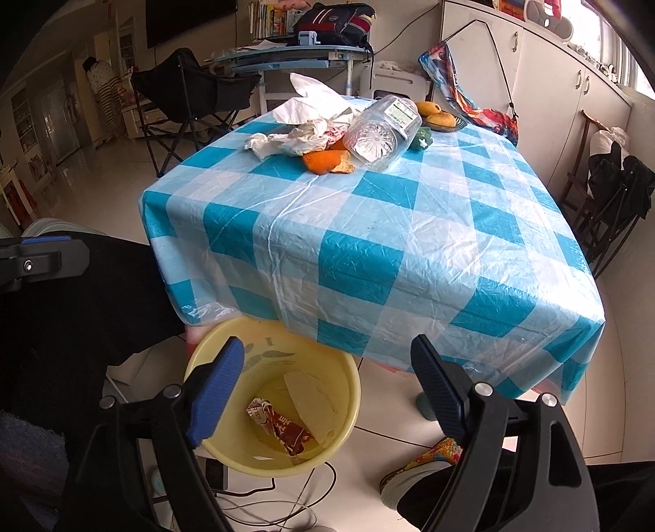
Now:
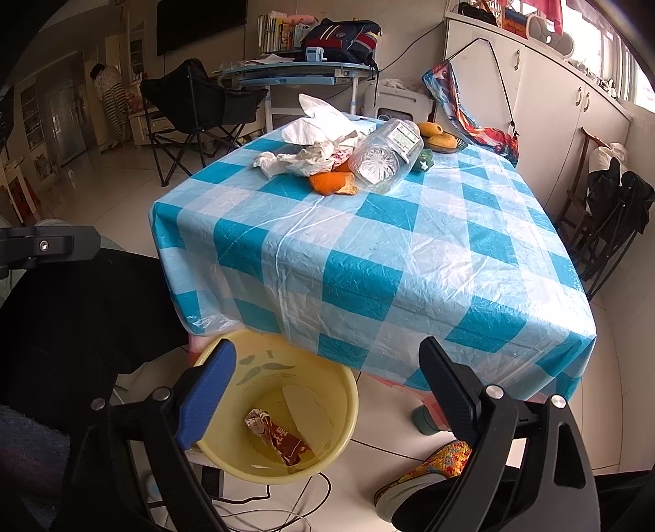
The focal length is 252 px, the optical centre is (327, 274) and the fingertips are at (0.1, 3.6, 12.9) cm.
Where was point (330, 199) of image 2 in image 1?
[325, 178]
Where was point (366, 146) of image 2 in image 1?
[361, 122]
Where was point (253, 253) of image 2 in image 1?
[244, 237]
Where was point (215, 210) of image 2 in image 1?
[204, 194]
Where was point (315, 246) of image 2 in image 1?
[309, 227]
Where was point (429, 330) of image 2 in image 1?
[433, 314]
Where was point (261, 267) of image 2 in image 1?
[253, 252]
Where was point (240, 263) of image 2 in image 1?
[232, 248]
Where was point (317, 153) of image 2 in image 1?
[310, 130]
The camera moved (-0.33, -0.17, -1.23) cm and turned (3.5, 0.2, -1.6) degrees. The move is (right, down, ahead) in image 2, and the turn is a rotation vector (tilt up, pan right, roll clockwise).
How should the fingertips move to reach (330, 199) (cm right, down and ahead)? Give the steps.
Same point in image 1: (325, 178)
Lens distortion: small
Without the rotation = (325, 178) rotated by (-3.5, -0.2, 1.6) degrees = (327, 195)
Shift in y = 195 - 199 = -4 px, too small to triangulate
Estimated depth: about 24.3 cm
Right of the camera: about 0.3 cm
Down from the camera: about -7.5 cm
From the fingertips = (right, down, depth) - fingertips = (0.3, -7.5, 24.3) - (0.1, 3.6, 12.9) = (0.2, -11.1, 11.4) cm
Is that point where the fingertips would close? no
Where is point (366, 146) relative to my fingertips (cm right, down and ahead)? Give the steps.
Same point in image 1: (361, 122)
Lens distortion: too large to triangulate
Estimated depth: about 22.9 cm
Right of the camera: about 3.9 cm
Down from the camera: about -13.0 cm
From the fingertips = (right, down, depth) - fingertips = (3.9, -13.0, 22.9) - (0.1, 3.6, 12.9) = (3.8, -16.6, 10.0) cm
Is that point where the fingertips would close? no
